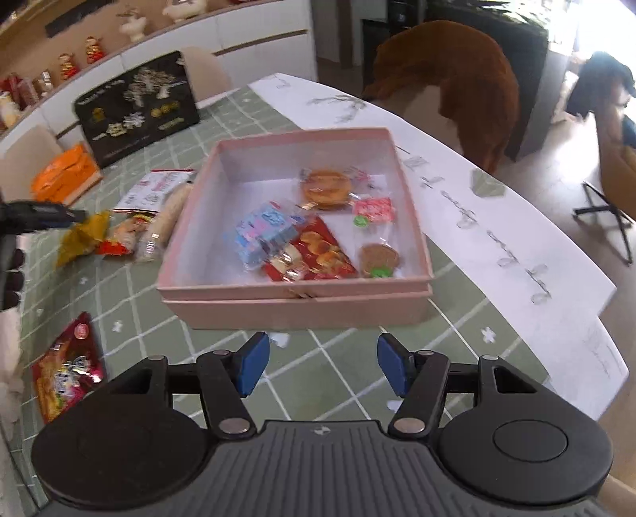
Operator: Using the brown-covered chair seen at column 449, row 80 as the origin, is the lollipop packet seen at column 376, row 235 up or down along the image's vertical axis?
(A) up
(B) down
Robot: B
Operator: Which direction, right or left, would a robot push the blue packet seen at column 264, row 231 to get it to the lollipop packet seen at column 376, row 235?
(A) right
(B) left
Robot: A
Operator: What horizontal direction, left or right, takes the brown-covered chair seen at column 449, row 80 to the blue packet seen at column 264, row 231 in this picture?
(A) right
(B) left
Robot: B
